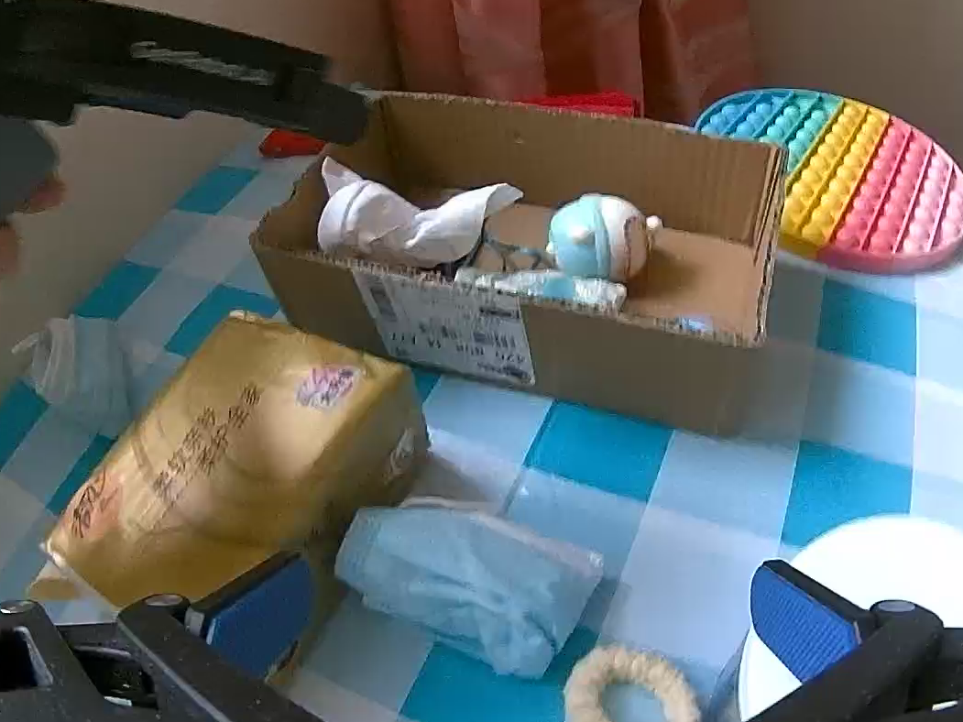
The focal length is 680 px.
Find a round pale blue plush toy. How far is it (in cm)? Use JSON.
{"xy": [601, 236], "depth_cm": 30.1}
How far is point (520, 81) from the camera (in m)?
0.533
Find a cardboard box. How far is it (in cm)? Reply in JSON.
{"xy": [641, 360], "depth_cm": 25.8}
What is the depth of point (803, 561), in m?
0.175
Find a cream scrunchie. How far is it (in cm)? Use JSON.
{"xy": [606, 666], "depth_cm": 21.5}
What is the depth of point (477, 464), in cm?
28.3
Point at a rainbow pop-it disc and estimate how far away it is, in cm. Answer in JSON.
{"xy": [876, 195], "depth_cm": 37.0}
